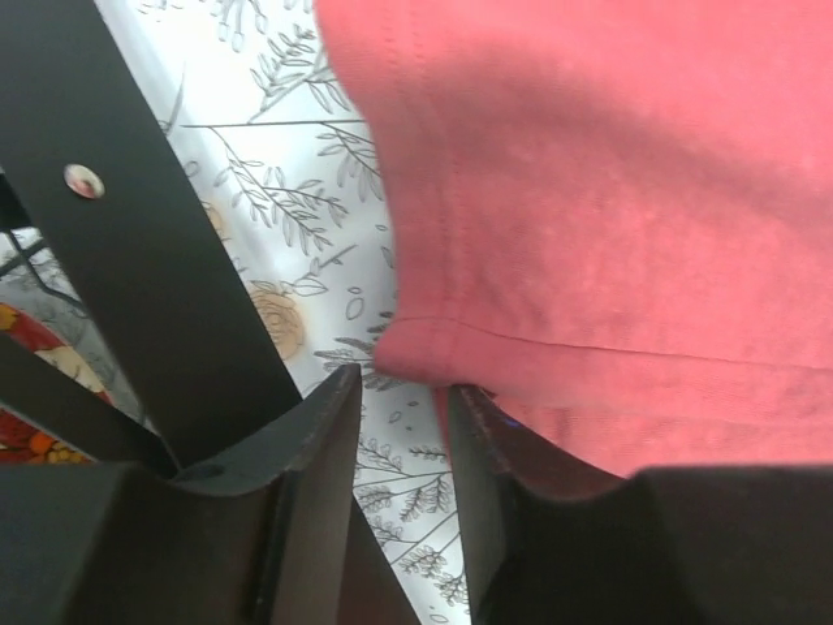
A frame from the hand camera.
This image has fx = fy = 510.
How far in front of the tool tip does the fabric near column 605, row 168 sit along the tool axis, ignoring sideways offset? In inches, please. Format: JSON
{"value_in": 1.2}
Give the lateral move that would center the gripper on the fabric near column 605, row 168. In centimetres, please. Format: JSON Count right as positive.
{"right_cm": 5.2}
